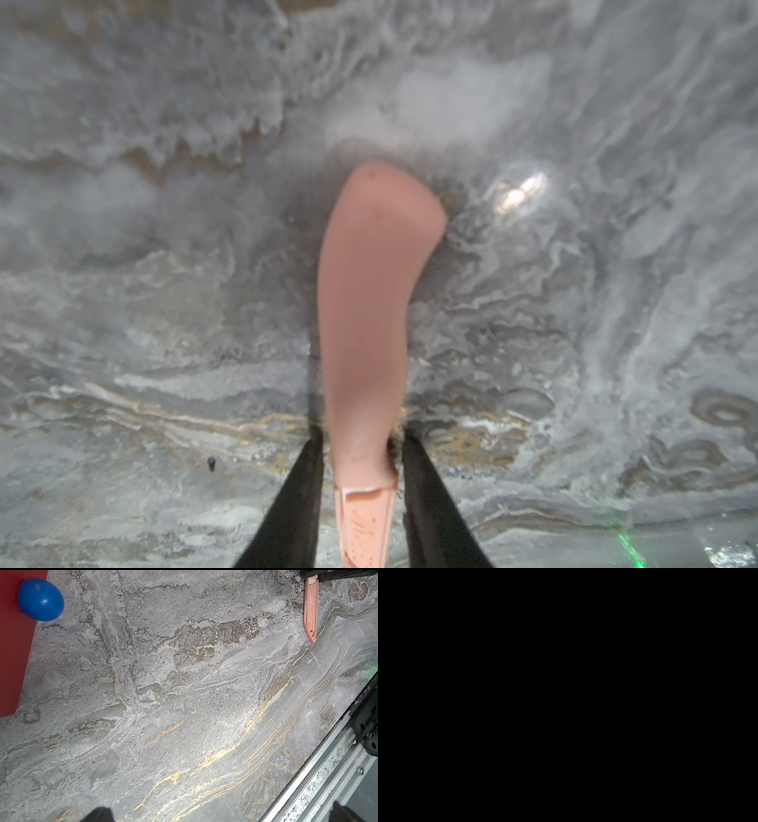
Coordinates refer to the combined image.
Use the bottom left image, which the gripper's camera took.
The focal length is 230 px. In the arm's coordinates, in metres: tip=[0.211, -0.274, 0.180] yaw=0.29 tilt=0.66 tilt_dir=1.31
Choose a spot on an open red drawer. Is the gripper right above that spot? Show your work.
Open red drawer: at (3, 636)
Where the gripper would land: (163, 752)
Offset right in the image ≈ -0.122 m
Offset up in the image ≈ 0.092 m
Image right, in the arm's axes = (cos(yaw), sin(yaw)) = (cos(0.29), sin(0.29)) = (0.958, 0.286)
Image up, in the arm's axes = (-sin(yaw), cos(yaw)) = (-0.286, 0.958)
Move = offset right × image right + offset up × image up = -0.122 × (0.958, 0.286) + 0.092 × (-0.286, 0.958) = (-0.143, 0.053) m
Target = tip + move = (0.211, -0.274) + (-0.143, 0.053) = (0.068, -0.221) m
Length of the move = √((-0.143)² + 0.053²) = 0.153 m
Lined up (within 0.02 m)? 0.153 ≥ 0.02, so no
